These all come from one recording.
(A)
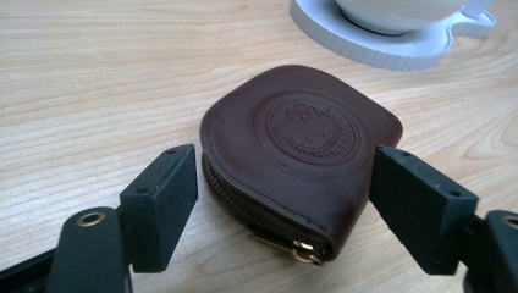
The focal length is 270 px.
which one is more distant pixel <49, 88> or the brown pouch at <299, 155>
pixel <49, 88>
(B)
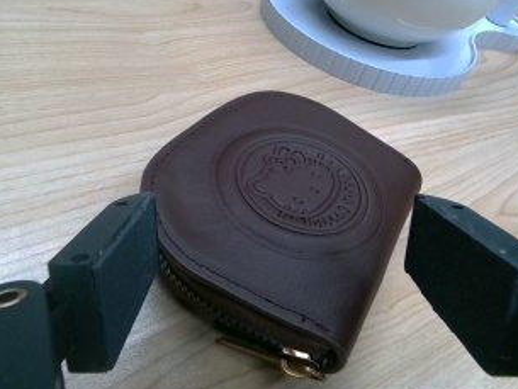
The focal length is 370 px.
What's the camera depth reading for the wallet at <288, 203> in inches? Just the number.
5.0
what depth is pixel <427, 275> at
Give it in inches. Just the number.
3.7
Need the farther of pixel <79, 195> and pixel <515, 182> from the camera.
pixel <515, 182>
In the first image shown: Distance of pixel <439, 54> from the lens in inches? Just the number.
9.7
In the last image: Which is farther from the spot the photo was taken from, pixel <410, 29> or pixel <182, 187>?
pixel <410, 29>
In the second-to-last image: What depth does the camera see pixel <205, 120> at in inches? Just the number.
4.9
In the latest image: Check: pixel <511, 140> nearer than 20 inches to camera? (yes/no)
yes
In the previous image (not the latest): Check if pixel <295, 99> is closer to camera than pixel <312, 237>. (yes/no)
no
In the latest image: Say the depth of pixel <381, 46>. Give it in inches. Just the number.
10.0
